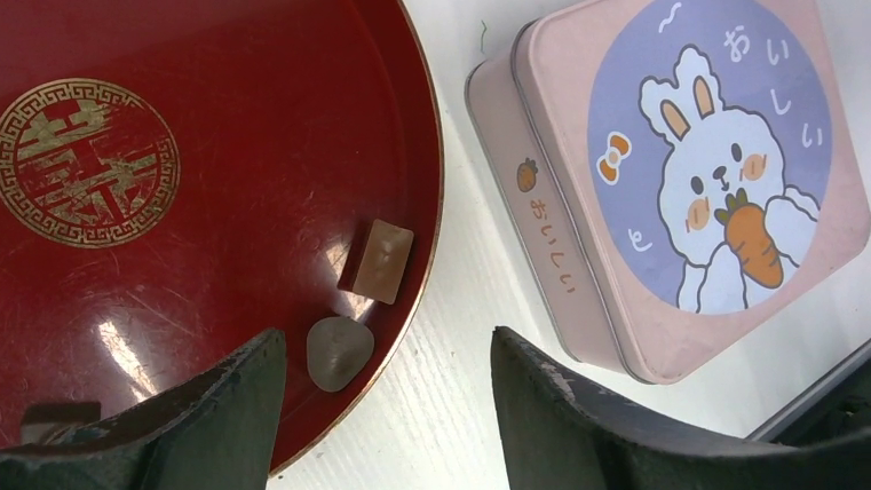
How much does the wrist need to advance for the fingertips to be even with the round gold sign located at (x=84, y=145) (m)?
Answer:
0.093
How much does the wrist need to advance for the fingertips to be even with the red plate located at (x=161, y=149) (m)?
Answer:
0.099
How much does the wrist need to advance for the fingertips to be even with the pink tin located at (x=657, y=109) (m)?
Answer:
0.125
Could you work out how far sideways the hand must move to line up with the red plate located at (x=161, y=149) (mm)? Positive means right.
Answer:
-98
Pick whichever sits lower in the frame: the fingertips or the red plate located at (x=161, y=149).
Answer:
the fingertips
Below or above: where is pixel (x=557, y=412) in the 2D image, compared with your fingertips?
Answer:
below
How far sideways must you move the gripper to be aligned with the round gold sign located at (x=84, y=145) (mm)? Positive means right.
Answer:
-127
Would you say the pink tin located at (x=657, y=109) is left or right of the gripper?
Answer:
right
